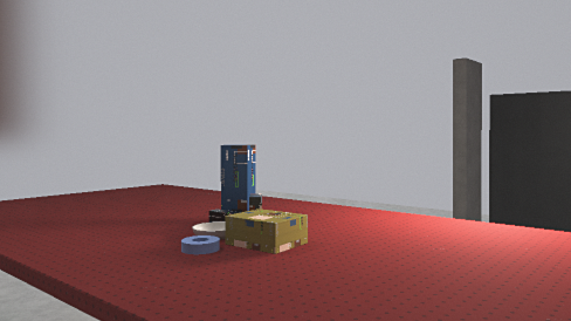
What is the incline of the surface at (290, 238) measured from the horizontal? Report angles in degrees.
90
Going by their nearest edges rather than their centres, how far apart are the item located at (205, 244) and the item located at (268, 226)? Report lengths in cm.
2
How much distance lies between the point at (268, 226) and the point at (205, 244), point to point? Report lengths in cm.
12
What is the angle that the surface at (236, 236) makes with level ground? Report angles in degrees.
90
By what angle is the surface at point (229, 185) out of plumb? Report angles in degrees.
0
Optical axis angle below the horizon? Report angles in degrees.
4
